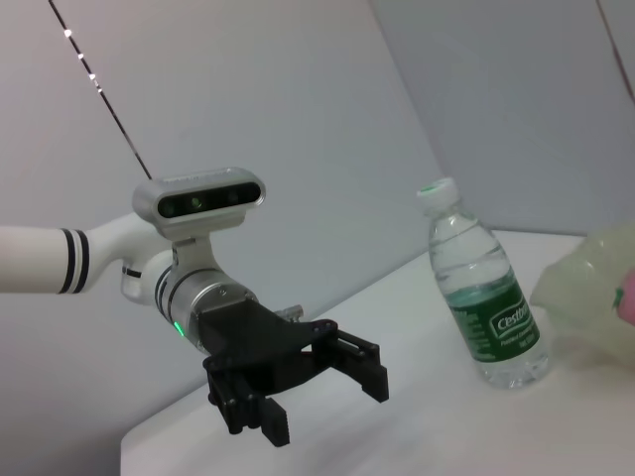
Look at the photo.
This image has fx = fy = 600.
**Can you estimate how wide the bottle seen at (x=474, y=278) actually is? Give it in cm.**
Roughly 5.8 cm

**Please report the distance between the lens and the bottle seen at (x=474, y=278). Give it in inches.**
Roughly 18.7 in

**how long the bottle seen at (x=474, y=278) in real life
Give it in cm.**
Roughly 18.0 cm

